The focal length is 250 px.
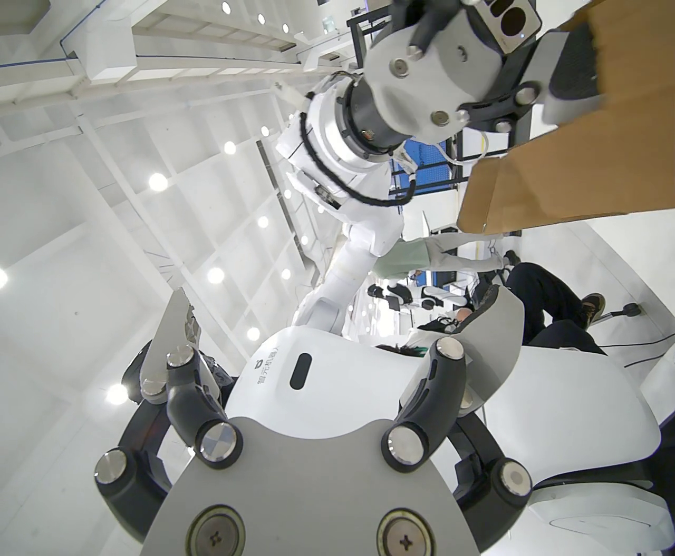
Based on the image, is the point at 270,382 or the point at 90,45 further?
the point at 90,45

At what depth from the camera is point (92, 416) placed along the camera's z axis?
9.249ft

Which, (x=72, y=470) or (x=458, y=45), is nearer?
(x=458, y=45)

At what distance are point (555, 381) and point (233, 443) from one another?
442 millimetres

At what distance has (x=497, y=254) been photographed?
88.16 inches

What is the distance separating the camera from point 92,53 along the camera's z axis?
2402 millimetres

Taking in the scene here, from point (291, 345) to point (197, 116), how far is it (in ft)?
15.415

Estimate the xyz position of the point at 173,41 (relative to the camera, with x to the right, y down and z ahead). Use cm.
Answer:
(-200.1, -322.6, 337.3)

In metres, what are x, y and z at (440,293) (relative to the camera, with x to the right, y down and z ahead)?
(1.344, 0.248, 2.761)

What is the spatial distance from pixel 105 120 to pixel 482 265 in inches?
174.54

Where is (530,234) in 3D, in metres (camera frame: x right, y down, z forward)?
(1.600, -0.278, 1.797)

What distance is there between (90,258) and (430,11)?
3807 mm

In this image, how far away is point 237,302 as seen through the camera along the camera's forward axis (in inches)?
175.29

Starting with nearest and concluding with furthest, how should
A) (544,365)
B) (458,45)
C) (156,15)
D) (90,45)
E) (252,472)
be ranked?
(252,472)
(458,45)
(544,365)
(90,45)
(156,15)

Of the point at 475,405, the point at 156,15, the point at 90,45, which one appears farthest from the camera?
the point at 156,15

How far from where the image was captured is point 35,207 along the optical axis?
97.72 inches

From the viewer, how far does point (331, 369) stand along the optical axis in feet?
1.314

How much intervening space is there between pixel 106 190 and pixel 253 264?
94.88 inches

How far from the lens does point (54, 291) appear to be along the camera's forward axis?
261.4 cm

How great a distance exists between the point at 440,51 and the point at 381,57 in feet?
0.111

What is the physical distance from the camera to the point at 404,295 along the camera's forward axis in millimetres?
3079

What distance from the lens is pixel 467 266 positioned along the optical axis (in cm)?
227.2
